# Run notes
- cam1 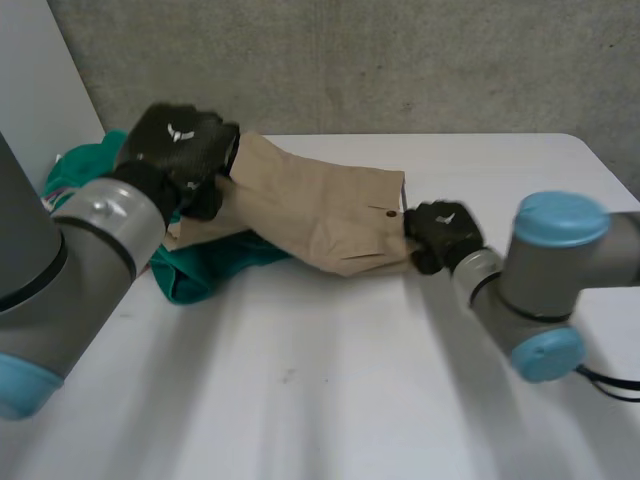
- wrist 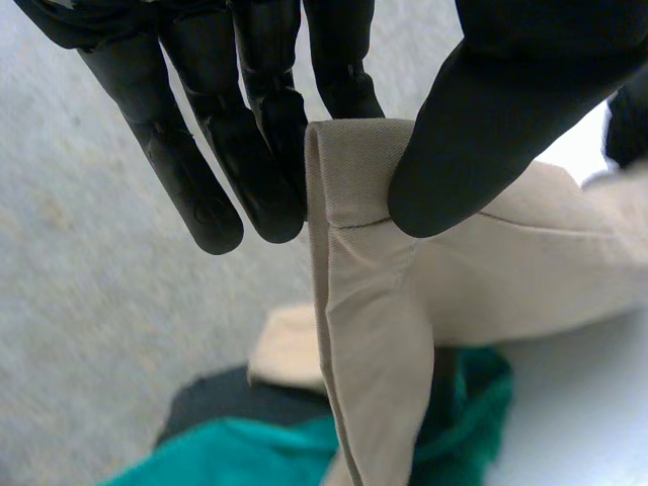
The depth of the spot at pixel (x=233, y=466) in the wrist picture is thirty-five centimetres.
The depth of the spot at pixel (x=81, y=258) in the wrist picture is sixty centimetres.
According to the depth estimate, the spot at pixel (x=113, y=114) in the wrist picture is sixty centimetres from the camera.
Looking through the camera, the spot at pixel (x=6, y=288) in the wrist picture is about fifty-eight centimetres away.
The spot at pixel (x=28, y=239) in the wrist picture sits fifty-eight centimetres from the camera.
